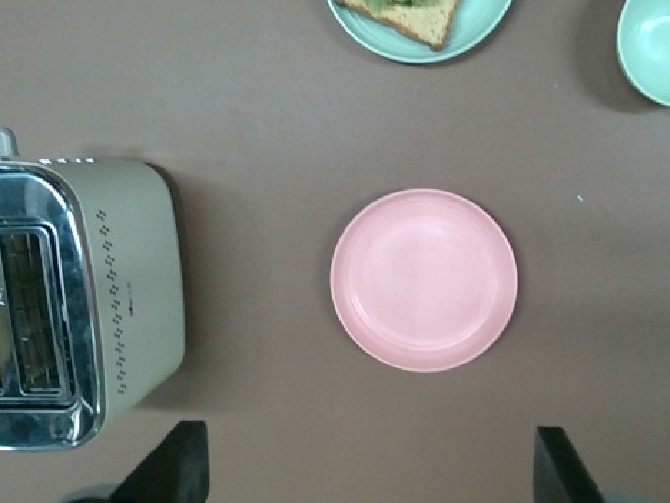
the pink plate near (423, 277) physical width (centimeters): 20
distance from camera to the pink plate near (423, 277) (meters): 0.61
